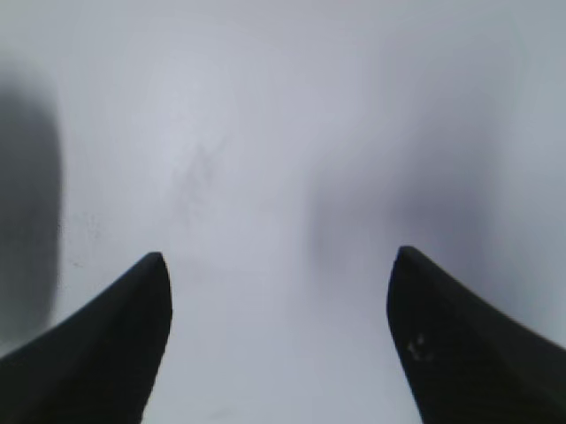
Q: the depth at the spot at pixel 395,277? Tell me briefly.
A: Looking through the camera, the spot at pixel 395,277 is about 4.5 inches away.
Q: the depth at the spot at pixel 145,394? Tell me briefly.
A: Looking through the camera, the spot at pixel 145,394 is about 4.0 inches away.
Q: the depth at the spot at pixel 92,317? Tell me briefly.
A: Looking through the camera, the spot at pixel 92,317 is about 3.4 inches away.
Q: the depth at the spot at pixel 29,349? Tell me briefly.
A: Looking through the camera, the spot at pixel 29,349 is about 3.0 inches away.
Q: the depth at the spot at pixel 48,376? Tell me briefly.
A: Looking through the camera, the spot at pixel 48,376 is about 2.6 inches away.
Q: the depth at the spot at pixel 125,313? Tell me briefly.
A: Looking through the camera, the spot at pixel 125,313 is about 3.5 inches away.
